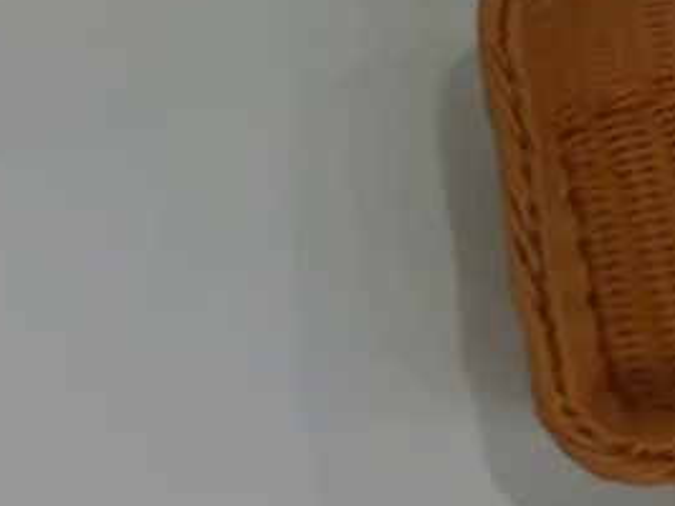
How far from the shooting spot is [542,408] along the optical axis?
0.493 metres

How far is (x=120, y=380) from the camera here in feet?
1.955

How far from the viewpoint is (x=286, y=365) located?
59.6 centimetres

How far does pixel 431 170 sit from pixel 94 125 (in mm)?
136

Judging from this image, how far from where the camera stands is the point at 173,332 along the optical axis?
1.974 ft

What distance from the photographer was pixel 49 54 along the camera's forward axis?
641 millimetres

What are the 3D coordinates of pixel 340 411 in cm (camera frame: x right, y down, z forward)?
(0.1, 6.0, 59.0)

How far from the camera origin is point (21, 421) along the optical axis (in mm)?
592

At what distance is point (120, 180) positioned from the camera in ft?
2.043

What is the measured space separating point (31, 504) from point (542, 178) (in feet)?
0.730

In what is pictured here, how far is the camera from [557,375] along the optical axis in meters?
0.498

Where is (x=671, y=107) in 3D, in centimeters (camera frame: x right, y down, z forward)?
(13.5, -5.9, 61.7)

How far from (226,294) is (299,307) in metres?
0.029

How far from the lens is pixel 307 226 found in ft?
2.016

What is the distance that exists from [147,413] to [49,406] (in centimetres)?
3.7

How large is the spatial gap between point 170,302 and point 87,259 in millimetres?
37

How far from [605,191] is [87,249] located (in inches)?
8.03

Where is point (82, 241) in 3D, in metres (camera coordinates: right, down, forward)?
(-0.099, -0.004, 0.615)
